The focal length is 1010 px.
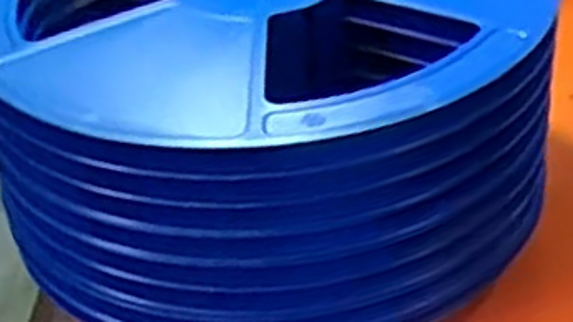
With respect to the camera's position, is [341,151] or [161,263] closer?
[341,151]

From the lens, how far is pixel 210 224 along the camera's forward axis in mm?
464

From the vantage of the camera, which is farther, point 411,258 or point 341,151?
point 411,258

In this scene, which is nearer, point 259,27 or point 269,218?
point 269,218

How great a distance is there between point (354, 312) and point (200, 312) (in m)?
0.075

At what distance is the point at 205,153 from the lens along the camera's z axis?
43.6 centimetres

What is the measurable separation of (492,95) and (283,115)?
9.8 cm

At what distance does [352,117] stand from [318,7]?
0.102 metres

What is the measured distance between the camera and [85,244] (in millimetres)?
499

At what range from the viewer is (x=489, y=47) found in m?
0.475

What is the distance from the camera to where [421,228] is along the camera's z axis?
483mm

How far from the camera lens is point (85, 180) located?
0.473 meters

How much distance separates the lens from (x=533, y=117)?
0.508 meters

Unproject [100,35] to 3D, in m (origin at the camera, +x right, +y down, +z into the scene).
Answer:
(-0.092, -0.063, 0.511)

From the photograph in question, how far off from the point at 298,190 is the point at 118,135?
0.082 metres

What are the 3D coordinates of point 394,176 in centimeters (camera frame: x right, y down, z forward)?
(4.9, 0.7, 45.6)

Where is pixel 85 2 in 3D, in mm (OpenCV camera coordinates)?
(-124, -98, 633)

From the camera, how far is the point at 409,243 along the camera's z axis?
0.485 metres

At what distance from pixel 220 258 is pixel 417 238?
94 mm

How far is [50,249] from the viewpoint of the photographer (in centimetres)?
51.6
